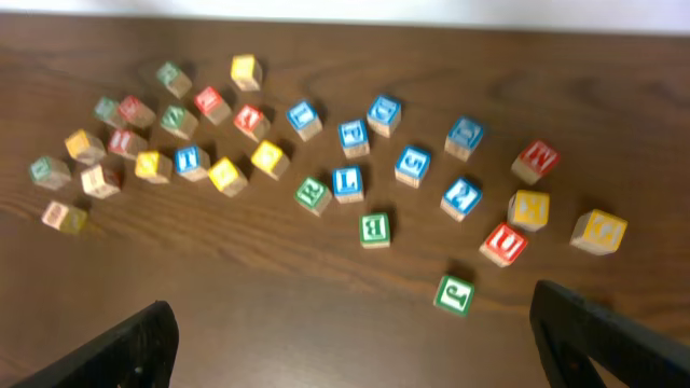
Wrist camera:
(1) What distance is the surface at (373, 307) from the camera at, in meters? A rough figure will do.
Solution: 0.37 meters.
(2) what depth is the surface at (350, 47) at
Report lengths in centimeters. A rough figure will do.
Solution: About 48 centimeters.
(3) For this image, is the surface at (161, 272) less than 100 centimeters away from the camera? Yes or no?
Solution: yes
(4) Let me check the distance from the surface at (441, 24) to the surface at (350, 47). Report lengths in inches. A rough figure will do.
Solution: Straight line: 5 inches.
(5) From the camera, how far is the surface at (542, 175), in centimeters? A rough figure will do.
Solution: The camera is 35 centimeters from the surface at (542, 175).
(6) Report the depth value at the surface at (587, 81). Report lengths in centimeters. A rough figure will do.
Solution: That's 40 centimeters.
